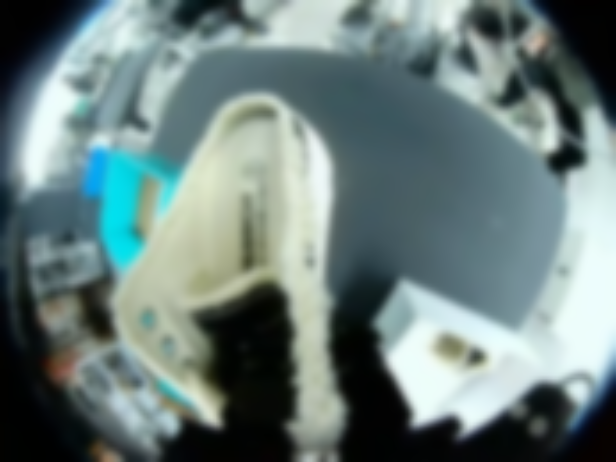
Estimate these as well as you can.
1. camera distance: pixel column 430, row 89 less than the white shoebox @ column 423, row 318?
Nope.
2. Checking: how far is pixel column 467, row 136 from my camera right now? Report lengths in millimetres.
Approx. 259 mm.
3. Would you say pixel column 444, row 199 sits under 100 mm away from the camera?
Nope.
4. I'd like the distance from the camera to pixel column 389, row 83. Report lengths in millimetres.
Approx. 282 mm.
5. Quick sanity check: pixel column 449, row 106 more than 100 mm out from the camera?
Yep.
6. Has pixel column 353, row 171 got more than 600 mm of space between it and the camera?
Nope.
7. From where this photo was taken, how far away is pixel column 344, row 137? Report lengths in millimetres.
Approx. 320 mm.
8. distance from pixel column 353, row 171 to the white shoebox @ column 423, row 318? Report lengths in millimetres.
Approx. 247 mm.
